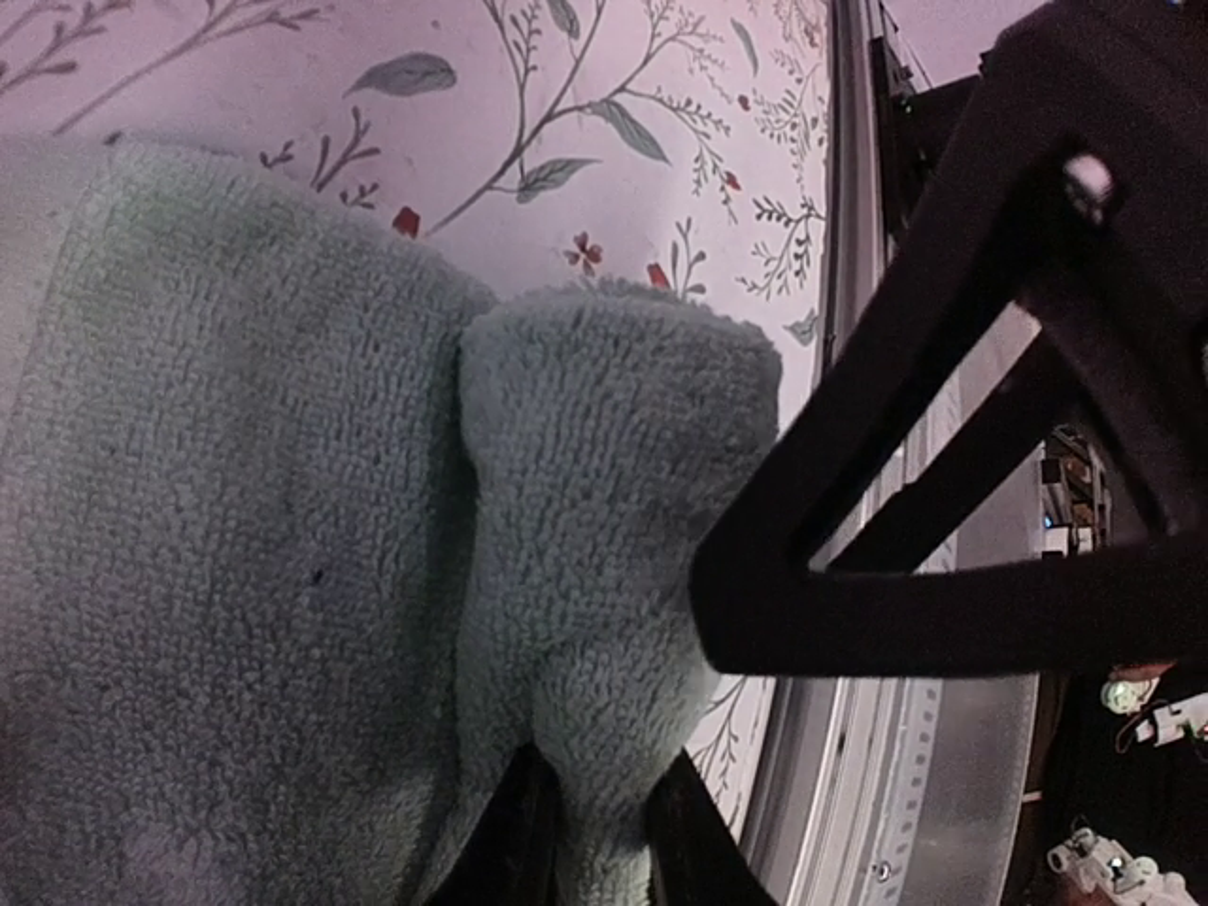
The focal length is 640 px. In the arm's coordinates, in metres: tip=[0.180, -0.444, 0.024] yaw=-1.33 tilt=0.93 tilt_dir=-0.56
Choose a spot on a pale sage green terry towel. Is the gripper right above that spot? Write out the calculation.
Pale sage green terry towel: pixel (244, 567)
Spot straight below the gripper: (543, 748)
Error right in the image ≈ -0.051 m
Error up in the image ≈ 0.033 m
Image right, in the arm's axes = (cos(yaw), sin(yaw)) = (cos(-1.33), sin(-1.33)) = (0.238, -0.971)
Image up, in the arm's axes = (-sin(yaw), cos(yaw)) = (0.971, 0.238)
Move = error right × image right + error up × image up = -0.051 × (0.238, -0.971) + 0.033 × (0.971, 0.238) = (0.020, 0.057) m
Goal = tip + move = (0.180, -0.444) + (0.020, 0.057) = (0.200, -0.387) m
Length of the move = √(0.020² + 0.057²) = 0.060 m
Lined up (within 0.02 m)? 0.060 ≥ 0.02, so no
